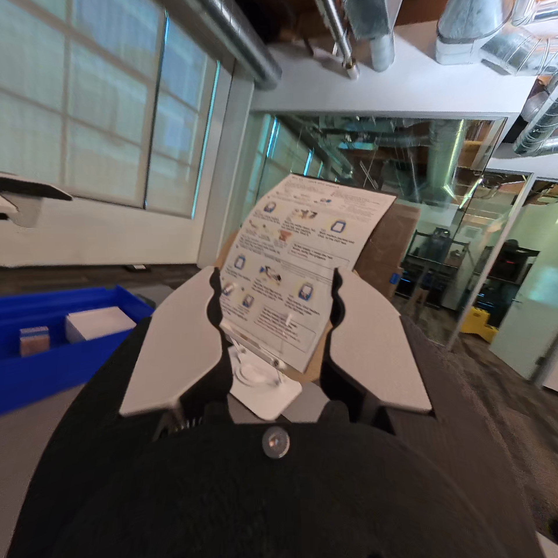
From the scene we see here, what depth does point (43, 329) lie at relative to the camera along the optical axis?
0.48 meters

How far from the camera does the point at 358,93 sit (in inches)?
99.22

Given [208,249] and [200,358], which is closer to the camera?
[200,358]

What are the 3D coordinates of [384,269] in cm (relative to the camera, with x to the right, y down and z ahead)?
(129.8, -11.2, 287.7)

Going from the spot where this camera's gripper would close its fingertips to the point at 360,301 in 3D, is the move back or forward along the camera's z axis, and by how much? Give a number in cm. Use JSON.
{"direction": "back", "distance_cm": 4.8}

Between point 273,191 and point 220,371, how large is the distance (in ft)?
1.90

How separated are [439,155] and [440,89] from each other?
2291 mm

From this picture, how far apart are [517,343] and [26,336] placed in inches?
193.34

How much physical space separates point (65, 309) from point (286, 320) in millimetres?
508

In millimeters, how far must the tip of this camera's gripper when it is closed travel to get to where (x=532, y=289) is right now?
4985

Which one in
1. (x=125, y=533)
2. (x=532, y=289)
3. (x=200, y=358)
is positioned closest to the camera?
(x=125, y=533)

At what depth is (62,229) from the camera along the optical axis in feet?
7.77

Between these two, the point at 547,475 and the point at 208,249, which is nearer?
the point at 547,475

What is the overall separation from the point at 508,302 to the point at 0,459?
235.27 inches

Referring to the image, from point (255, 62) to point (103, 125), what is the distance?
1793 millimetres

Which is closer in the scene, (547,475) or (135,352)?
(135,352)

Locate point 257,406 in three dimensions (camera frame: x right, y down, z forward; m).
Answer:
(-0.046, 0.269, 0.493)

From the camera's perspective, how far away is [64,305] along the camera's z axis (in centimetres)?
53.0

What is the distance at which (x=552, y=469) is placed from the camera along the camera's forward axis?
61.88 inches

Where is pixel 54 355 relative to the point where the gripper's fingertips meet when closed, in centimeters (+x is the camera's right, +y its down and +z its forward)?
(-34.9, 12.6, 22.0)

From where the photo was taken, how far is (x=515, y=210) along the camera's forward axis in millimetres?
2871

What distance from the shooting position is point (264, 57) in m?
2.69

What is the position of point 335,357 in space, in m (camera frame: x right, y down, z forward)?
(0.018, 0.025, 0.074)

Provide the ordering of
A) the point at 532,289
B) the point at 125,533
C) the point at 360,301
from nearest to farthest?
the point at 125,533 < the point at 360,301 < the point at 532,289

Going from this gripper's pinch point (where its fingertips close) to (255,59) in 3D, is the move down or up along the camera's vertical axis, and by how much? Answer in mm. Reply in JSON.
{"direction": "up", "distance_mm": 2472}

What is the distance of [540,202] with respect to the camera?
4167 millimetres

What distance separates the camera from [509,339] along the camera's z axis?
11.523 ft
